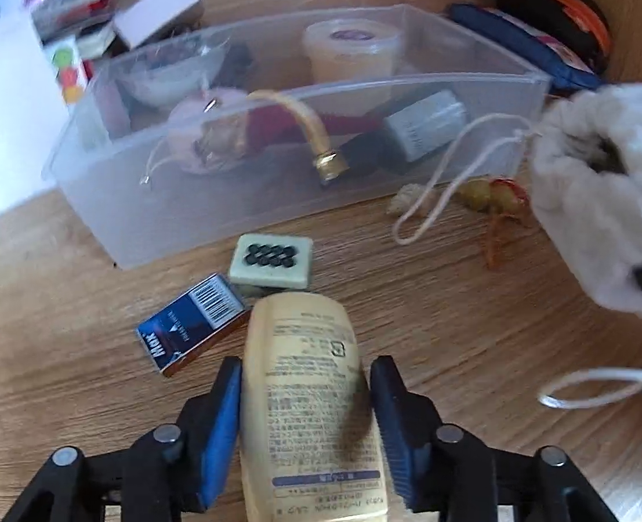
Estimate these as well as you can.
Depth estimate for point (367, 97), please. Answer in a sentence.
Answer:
Point (367, 97) is at a depth of 140 millimetres.
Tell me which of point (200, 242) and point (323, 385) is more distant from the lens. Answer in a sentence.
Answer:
Of point (200, 242) and point (323, 385), the more remote from the camera is point (200, 242).
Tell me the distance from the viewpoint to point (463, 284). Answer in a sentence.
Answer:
In this image, the depth of point (463, 284) is roughly 161 millimetres.
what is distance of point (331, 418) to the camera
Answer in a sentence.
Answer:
The camera sees point (331, 418) at a depth of 96 millimetres.
